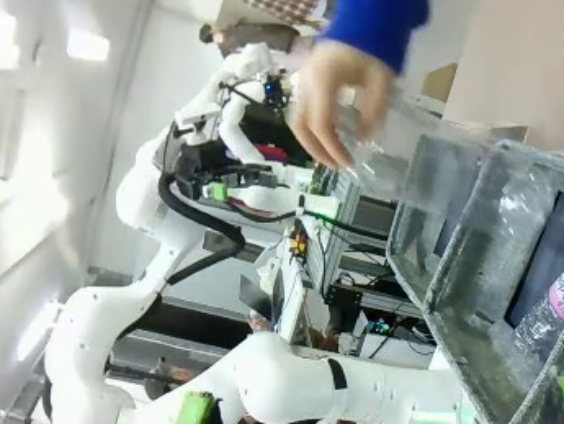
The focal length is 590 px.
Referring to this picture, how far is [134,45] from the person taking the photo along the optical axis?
5.109 m

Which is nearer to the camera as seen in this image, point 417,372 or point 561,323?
point 561,323

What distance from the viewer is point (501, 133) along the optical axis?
2.520 feet

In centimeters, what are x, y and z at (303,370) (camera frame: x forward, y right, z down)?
(97.7, 3.2, 26.7)

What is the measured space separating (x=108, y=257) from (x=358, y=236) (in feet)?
11.541

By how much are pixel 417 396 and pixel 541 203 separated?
505 mm

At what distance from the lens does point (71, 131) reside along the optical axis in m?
4.424

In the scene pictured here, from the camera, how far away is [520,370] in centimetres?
53.8

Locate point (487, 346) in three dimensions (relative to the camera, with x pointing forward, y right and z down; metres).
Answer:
(0.604, 0.221, 0.146)

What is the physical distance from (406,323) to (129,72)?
144.41 inches

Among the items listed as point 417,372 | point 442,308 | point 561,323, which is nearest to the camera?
point 561,323

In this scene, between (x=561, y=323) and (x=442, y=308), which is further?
(x=442, y=308)

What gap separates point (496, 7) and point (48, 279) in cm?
429.1

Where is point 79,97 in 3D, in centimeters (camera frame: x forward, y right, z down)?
(443.7, -160.6, -89.6)

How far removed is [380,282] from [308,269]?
1.075 feet

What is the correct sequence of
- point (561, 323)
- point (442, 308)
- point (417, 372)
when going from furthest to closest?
point (417, 372) > point (442, 308) > point (561, 323)

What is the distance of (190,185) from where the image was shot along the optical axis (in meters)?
0.939

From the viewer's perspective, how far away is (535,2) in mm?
780

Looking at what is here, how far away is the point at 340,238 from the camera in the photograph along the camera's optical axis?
92.94 inches

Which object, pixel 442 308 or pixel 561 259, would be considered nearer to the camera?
pixel 561 259

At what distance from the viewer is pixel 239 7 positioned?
4836 millimetres

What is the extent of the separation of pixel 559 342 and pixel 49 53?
3918 millimetres

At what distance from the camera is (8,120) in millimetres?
3289
